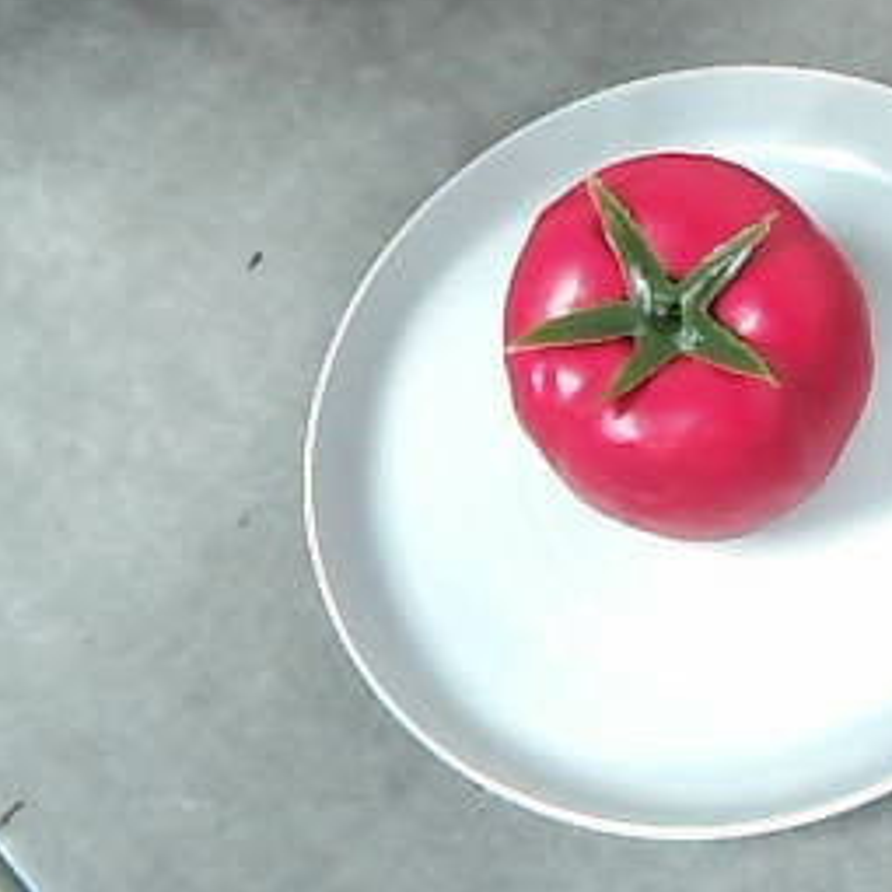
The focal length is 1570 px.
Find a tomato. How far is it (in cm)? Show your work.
Pixel: (687, 323)
Edges: (571, 193), (800, 498)
Size in the image = √((800 − 571)² + (498 − 193)²) = 381 px
True size ≈ 8.0 cm
Distance = focal length × true size ÷ size in the image = 1570 × 8.0 ÷ 381 = 33.0 cm
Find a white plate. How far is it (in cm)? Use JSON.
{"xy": [529, 631], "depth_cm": 36.3}
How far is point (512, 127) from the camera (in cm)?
42.3
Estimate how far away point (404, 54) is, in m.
0.445
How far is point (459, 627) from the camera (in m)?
0.367
